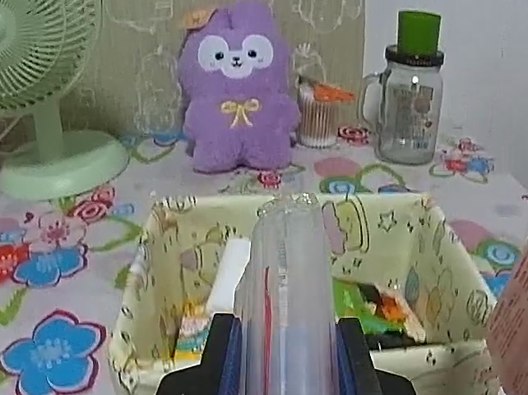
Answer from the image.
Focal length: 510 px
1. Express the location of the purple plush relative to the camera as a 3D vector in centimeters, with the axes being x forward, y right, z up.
(57.5, -4.8, 12.9)
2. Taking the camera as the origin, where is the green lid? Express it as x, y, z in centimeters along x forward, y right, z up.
(55.0, 16.1, 19.1)
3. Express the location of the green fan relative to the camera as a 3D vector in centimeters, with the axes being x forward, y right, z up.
(41.5, -26.1, 13.7)
